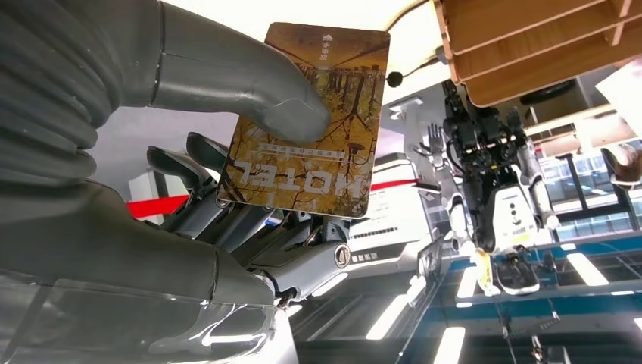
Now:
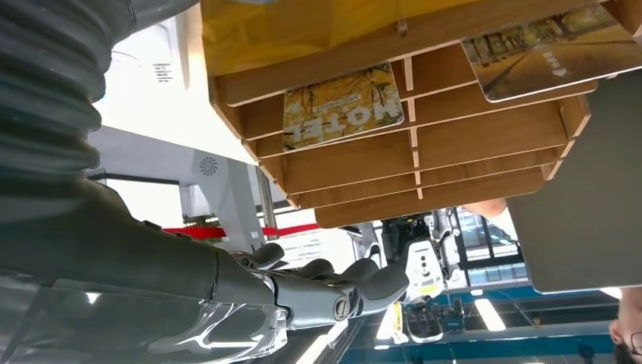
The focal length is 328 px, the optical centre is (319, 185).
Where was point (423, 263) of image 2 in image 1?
[513, 211]
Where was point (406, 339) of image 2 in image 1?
[498, 291]
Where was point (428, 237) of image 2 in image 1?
[516, 183]
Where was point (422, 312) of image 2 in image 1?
[514, 263]
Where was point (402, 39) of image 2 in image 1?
out of view
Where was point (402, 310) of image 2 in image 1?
[491, 262]
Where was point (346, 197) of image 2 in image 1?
[519, 52]
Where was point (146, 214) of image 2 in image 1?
hidden
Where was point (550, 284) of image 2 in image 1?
out of view
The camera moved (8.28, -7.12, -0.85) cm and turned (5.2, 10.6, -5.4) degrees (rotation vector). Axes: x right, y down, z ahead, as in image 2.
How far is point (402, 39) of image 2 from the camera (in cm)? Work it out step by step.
Match in image 1: out of view, so can't triangulate
Depth by eye ≈ 15.2 cm
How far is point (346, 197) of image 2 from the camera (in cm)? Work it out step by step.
Match in image 1: (519, 52)
Lens distortion: small
Without the rotation = (519, 52) rotated by (-5.2, -10.6, 5.4) degrees = (448, 110)
Parallax in x = 448 - 346 = 102 px
Pixels from centre = 448 - 319 = 129 px
Depth = (focal length · move right - pixels from centre · move ahead) / parallax = (328 · 8.28 - 129 · (-0.85)) / 102 = (2715.84 - (-109.65)) / 102 = 2825.49 / 102 = 27.7 cm
